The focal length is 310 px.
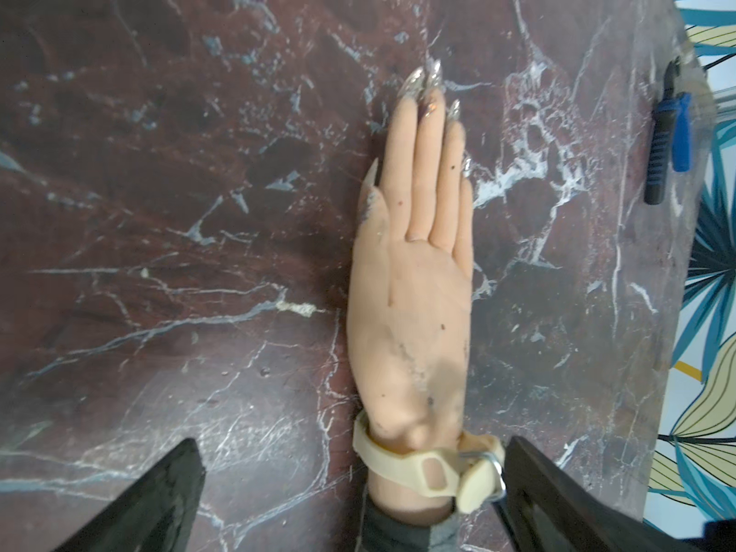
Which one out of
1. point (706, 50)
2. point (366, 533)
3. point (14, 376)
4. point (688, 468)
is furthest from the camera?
point (688, 468)

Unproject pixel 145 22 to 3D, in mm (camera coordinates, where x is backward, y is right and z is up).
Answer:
(-106, -80, 85)

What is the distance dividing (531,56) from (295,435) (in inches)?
11.64

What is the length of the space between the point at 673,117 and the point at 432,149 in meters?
0.398

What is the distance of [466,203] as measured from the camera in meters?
0.186

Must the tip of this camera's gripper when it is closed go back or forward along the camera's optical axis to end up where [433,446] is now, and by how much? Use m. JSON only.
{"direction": "forward", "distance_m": 0.047}

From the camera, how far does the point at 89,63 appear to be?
9.8 cm

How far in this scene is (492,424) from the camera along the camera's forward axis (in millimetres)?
261

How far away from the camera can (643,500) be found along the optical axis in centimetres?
54.7

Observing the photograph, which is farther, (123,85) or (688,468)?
(688,468)

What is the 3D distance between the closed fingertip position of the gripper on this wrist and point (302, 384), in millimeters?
67

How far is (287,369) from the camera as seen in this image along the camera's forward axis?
5.95 inches

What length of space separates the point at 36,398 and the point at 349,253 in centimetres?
13.3

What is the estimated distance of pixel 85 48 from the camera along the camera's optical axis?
97mm

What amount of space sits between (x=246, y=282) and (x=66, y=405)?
7.4 centimetres

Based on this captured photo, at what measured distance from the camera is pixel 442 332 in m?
0.158

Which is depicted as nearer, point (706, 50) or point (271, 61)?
point (271, 61)

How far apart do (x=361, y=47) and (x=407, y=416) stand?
0.170 meters

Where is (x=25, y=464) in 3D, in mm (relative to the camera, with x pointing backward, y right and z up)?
(-98, -117, -60)

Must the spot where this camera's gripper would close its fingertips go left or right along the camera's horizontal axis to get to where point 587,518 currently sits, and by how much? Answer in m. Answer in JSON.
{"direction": "right", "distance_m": 0.051}

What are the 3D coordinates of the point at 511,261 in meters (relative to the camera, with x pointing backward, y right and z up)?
(-0.253, 0.114, 0.011)

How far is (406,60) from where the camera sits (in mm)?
175

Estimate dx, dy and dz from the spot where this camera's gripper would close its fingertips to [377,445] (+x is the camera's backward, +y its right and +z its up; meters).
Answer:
(-0.052, 0.010, -0.025)

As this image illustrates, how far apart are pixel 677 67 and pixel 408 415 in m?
0.503

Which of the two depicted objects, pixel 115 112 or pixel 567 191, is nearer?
pixel 115 112

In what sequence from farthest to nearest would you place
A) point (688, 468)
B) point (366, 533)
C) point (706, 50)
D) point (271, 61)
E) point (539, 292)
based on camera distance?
point (688, 468) → point (706, 50) → point (539, 292) → point (366, 533) → point (271, 61)

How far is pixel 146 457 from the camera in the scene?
119mm
